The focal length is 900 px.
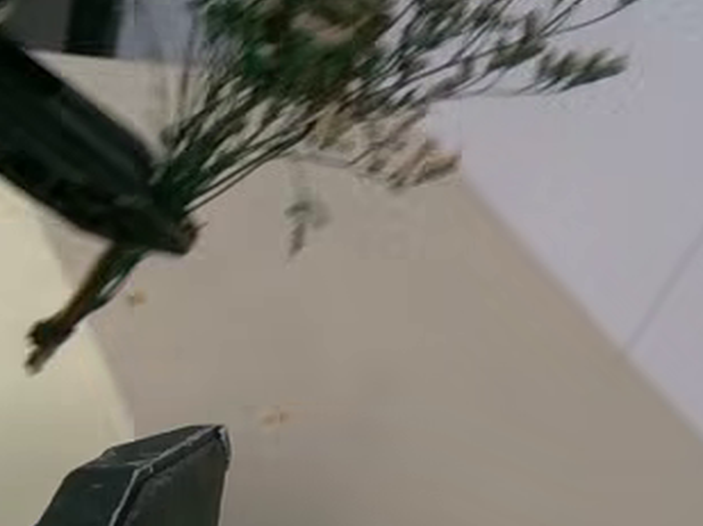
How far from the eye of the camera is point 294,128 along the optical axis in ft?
0.799

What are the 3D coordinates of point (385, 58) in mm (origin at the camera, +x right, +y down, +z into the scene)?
(9, -52, 237)

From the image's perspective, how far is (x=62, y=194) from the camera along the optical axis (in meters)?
0.250

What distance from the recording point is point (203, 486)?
93 mm

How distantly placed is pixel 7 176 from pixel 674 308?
550 millimetres

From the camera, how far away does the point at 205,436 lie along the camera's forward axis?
97 millimetres

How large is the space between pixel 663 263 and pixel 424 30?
0.507 m

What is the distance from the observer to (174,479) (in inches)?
3.25

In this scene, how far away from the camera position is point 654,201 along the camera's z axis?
0.694m

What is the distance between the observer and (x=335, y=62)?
0.767 feet

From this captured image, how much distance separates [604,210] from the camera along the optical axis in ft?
2.406

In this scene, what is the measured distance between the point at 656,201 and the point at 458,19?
19.73 inches

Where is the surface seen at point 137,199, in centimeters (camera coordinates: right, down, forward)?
(-5.6, -1.6, 24.8)

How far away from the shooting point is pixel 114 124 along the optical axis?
25.5 cm

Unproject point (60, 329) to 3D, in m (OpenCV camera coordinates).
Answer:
(-0.089, 0.021, 0.285)
